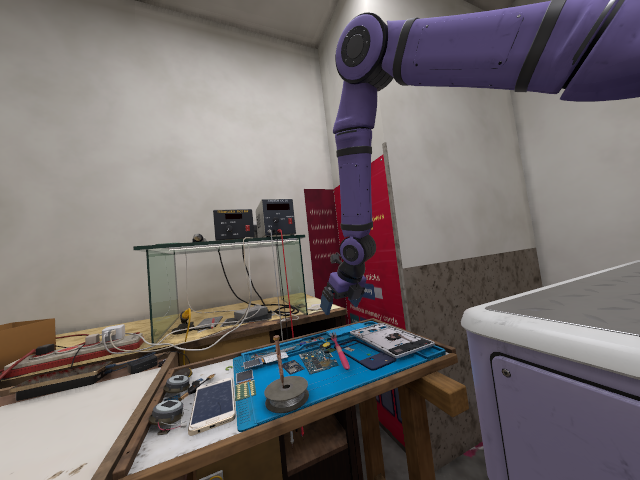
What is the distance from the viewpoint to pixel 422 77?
0.396m

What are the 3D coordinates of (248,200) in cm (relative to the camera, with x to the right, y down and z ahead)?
(-43.2, -23.9, 138.0)

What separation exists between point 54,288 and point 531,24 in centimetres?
170.6

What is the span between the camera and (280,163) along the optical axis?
1.480 meters

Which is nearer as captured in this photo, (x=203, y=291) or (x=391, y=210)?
(x=391, y=210)

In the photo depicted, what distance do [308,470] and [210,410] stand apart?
68.2cm

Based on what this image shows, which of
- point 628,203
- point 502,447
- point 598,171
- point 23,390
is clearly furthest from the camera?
point 598,171

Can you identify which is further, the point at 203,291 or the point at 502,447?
the point at 203,291

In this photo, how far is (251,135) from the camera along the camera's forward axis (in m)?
1.426

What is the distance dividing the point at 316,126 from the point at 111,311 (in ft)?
5.196

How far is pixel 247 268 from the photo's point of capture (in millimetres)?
1339

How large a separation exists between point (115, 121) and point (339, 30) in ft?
4.444

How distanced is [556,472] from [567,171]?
1.835m

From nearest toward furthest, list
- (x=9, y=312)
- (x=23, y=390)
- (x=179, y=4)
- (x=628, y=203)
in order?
(x=23, y=390) < (x=9, y=312) < (x=628, y=203) < (x=179, y=4)

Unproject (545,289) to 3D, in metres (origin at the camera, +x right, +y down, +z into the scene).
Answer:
(0.209, 0.046, 0.212)

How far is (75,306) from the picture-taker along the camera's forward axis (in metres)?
1.041

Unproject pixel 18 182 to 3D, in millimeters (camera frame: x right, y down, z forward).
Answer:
(-1335, -255, 1011)

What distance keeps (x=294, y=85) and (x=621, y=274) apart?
179.9cm

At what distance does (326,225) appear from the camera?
155.8cm

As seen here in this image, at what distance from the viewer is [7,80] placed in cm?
103.0

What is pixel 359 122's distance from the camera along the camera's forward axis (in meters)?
0.478

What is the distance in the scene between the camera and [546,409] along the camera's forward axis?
0.129 metres
